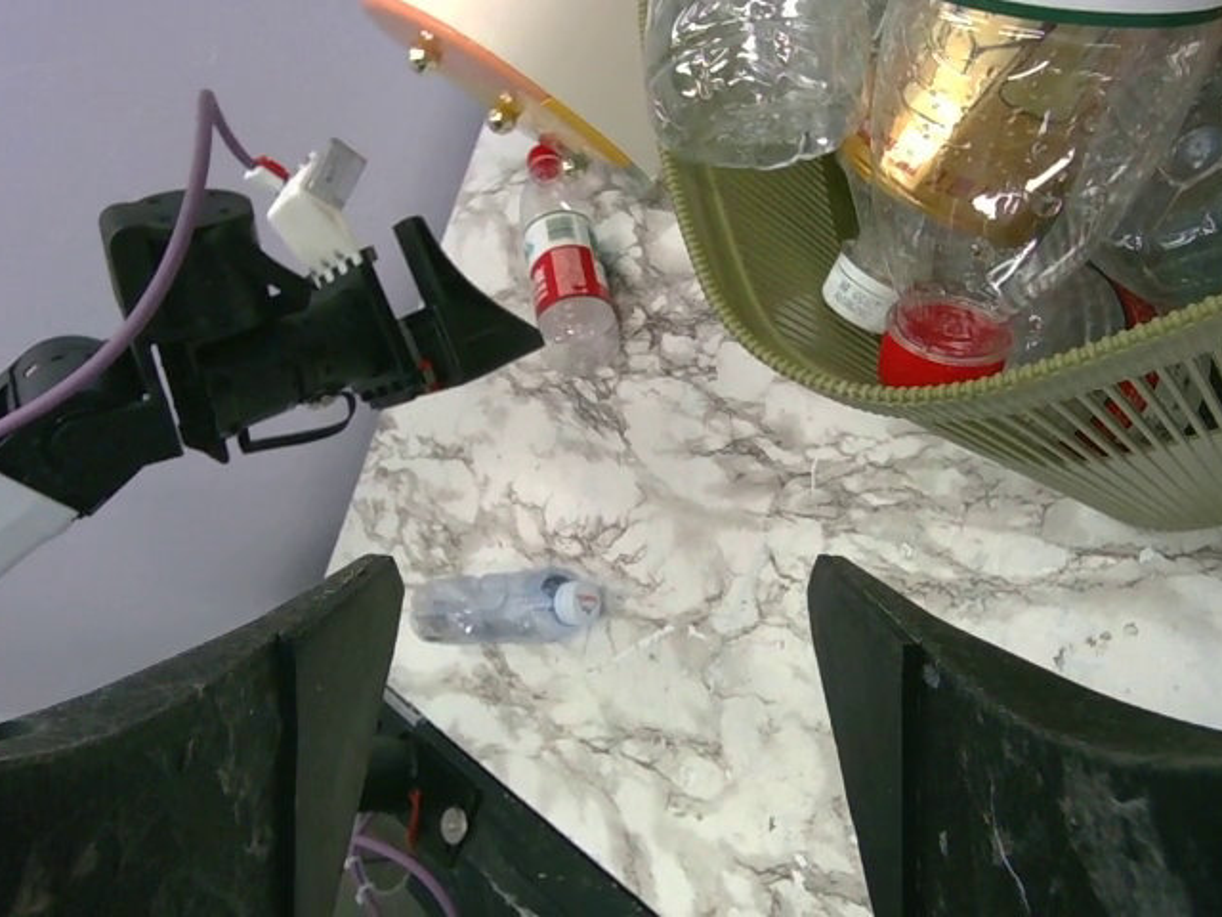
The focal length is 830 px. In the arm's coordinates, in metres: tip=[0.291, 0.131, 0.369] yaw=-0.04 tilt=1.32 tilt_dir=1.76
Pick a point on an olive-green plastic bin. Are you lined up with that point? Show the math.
Olive-green plastic bin: pixel (1196, 425)
Going straight down, the gripper lands at: (1088, 689)
Offset right in the image ≈ 0.084 m
Offset up in the image ≈ 0.049 m
Image right, in the arm's axes = (cos(yaw), sin(yaw)) = (cos(-0.04), sin(-0.04)) = (0.999, -0.040)
Image up, in the arm's axes = (-sin(yaw), cos(yaw)) = (0.040, 0.999)
Move = offset right * image right + offset up * image up = 0.084 * (0.999, -0.040) + 0.049 * (0.040, 0.999) = (0.086, 0.046) m
Goal = tip + move = (0.291, 0.131) + (0.086, 0.046) = (0.377, 0.177) m
Length of the move = sqrt(0.086^2 + 0.046^2) = 0.098 m
Lined up (within 0.02 m)? 0.098 >= 0.02, so no
